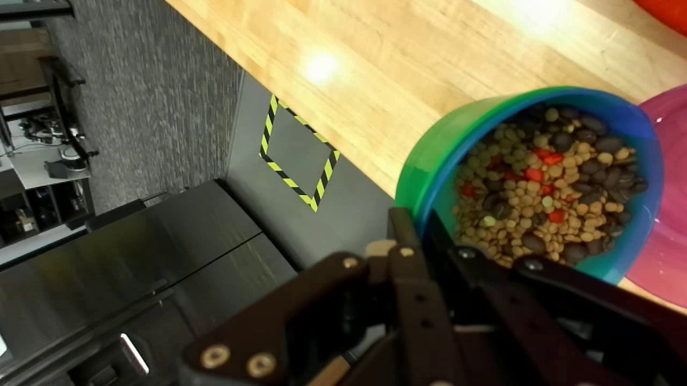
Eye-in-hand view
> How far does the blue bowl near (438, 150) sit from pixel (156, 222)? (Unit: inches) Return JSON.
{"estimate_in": 92.7}
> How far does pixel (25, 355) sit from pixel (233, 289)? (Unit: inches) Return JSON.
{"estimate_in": 34.5}
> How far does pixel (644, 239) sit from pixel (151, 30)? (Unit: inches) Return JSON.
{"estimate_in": 109.4}
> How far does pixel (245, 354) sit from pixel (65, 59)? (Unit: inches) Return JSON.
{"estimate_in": 178.2}
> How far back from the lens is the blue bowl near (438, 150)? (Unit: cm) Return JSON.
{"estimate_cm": 15.5}
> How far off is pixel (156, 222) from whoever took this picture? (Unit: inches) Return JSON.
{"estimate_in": 87.9}
